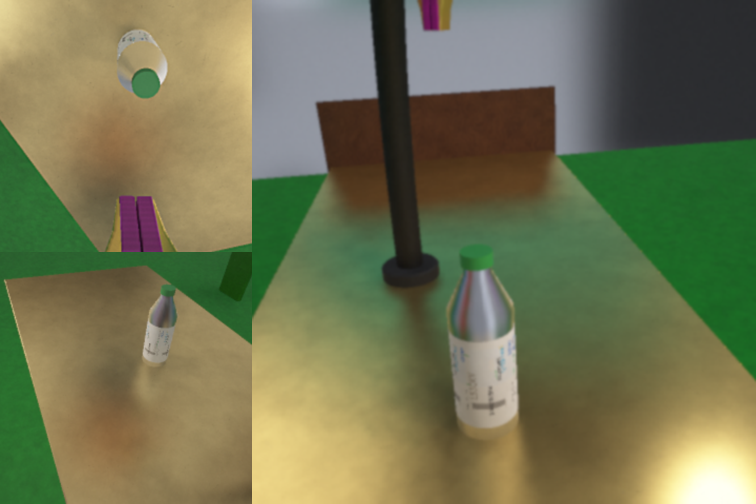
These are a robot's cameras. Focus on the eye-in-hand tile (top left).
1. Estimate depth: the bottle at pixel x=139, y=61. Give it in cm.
approximately 29.0 cm
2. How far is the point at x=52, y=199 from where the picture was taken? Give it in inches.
approximately 72.7 in
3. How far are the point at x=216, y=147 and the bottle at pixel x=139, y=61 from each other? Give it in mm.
approximately 324 mm
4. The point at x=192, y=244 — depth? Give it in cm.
approximately 68.9 cm
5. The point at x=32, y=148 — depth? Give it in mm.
approximately 527 mm
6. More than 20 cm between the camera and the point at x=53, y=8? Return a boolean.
true
